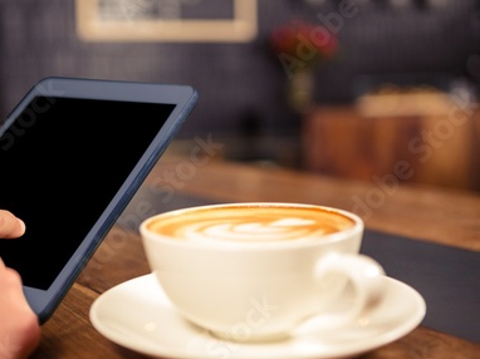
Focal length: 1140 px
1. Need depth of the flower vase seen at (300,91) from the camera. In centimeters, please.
328.1 centimeters
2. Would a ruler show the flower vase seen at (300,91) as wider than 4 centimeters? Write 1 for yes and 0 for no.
1
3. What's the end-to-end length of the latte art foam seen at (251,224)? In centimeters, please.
9.6 centimeters
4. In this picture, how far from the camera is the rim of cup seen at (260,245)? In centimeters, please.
50.1 centimeters
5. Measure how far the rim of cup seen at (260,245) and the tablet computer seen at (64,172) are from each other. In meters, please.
0.172 meters
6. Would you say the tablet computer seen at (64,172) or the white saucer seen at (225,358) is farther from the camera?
the tablet computer
